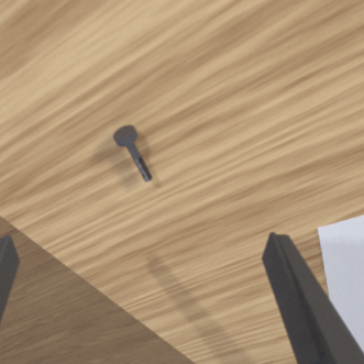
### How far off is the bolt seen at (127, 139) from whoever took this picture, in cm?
13 centimeters

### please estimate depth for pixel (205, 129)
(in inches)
6 inches

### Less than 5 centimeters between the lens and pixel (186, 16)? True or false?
False

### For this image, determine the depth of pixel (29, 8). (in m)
0.11 meters

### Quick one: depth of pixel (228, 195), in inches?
7 inches

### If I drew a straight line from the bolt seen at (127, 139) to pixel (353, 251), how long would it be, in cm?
15 centimeters

